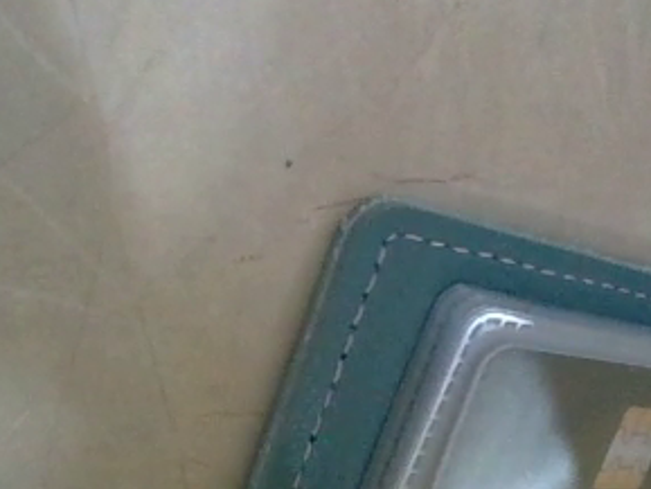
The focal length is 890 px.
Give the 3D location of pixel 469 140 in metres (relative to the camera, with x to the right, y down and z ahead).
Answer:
(0.014, -0.010, 0.085)

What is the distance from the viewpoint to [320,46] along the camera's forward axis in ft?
0.243

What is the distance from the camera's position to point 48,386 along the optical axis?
7.4cm

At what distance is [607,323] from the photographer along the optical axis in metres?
0.098

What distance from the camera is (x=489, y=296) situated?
88 millimetres

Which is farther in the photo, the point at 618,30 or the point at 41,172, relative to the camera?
the point at 618,30

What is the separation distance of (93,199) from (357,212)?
2.4 cm

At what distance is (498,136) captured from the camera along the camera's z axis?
0.284 feet

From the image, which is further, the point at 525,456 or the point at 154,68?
the point at 525,456

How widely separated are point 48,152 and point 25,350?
0.017 meters

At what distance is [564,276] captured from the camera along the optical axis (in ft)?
0.313

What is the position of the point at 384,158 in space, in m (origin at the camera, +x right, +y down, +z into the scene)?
(0.005, -0.008, 0.081)

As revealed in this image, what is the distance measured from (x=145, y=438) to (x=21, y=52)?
0.117ft

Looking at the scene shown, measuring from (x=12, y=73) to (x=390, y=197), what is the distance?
3.5 cm

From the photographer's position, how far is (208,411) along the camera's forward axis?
0.082 m

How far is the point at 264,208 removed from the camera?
0.077 metres

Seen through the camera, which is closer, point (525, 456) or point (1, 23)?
point (1, 23)

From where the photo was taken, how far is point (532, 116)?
0.287 ft

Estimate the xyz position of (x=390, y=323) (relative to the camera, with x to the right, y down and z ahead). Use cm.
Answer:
(0.6, 0.8, 8.6)
